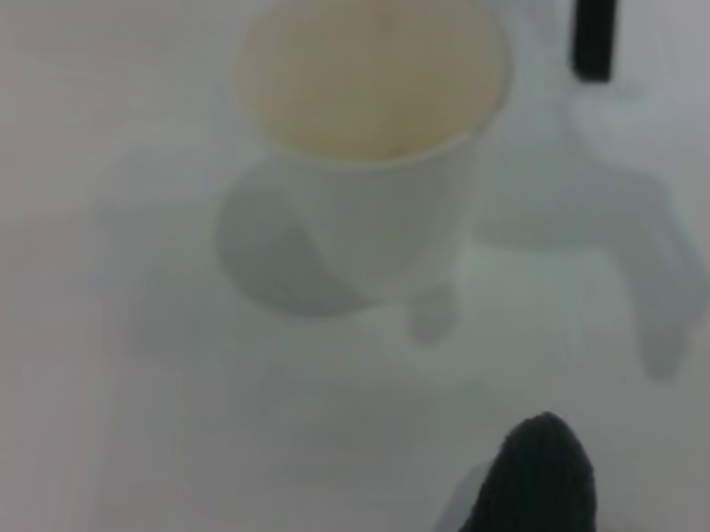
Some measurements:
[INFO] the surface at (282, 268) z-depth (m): 0.275
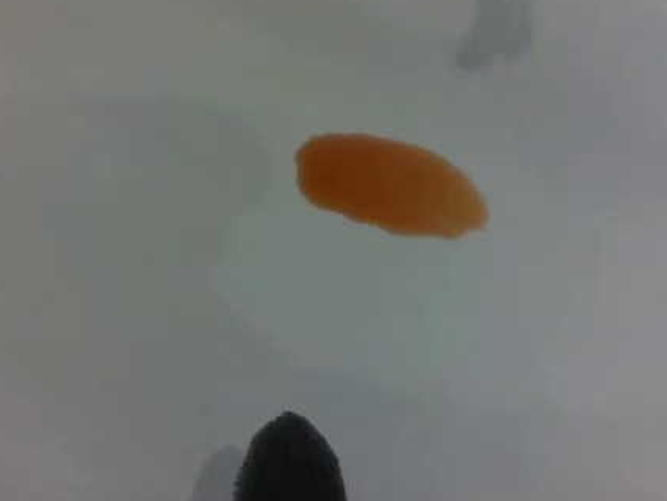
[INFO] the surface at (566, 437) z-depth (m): 0.287
